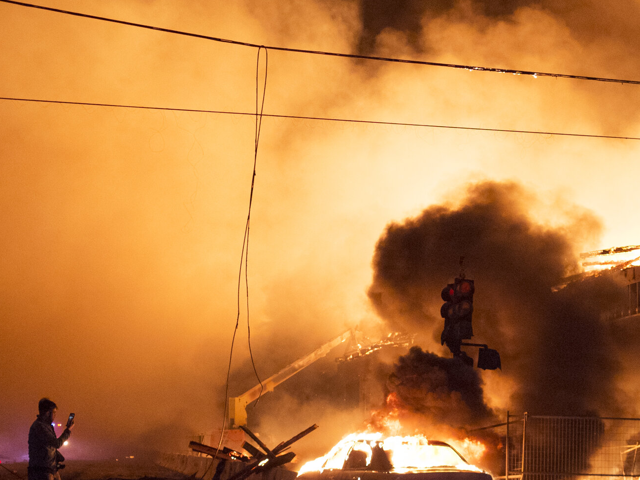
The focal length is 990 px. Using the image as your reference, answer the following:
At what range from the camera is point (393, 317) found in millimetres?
31675

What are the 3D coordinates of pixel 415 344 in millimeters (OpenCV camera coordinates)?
(3099, 3395, 31809)

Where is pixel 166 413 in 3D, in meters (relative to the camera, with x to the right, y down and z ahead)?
(-8.07, 9.16, 52.30)

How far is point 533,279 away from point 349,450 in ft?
50.1

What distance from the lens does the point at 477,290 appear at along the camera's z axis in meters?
29.7

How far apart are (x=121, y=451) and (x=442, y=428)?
34551 mm

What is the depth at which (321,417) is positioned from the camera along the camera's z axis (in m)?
42.4

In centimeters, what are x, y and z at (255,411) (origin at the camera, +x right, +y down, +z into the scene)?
(-291, 776, 4466)

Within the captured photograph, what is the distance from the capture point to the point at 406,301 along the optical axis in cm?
3073

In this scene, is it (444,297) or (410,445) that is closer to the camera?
(410,445)

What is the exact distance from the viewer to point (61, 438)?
12176 millimetres

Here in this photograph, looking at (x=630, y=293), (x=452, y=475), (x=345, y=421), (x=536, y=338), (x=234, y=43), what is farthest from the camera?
(x=345, y=421)

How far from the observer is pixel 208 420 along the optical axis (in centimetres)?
5039

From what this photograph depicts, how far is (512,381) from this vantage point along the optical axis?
28.5m

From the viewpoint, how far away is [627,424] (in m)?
23.0

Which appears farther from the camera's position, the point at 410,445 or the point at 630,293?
the point at 630,293

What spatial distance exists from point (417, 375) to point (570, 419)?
8.12 metres

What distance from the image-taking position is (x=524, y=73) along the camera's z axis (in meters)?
17.2

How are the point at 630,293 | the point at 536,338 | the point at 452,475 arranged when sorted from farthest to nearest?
the point at 536,338 → the point at 630,293 → the point at 452,475

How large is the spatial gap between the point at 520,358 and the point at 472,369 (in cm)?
352

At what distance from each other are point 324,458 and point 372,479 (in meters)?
2.68

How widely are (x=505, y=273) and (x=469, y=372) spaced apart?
484cm

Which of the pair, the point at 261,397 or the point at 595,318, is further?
the point at 261,397
